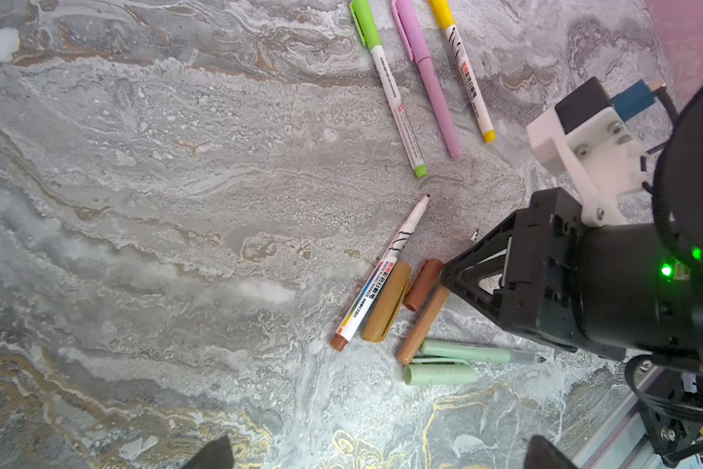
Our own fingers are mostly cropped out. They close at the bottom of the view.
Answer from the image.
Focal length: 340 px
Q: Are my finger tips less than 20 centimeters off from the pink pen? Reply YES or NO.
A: NO
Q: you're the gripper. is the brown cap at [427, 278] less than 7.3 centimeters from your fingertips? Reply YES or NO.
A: NO
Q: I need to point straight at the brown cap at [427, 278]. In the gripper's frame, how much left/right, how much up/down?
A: right 3.9 centimeters, down 3.3 centimeters
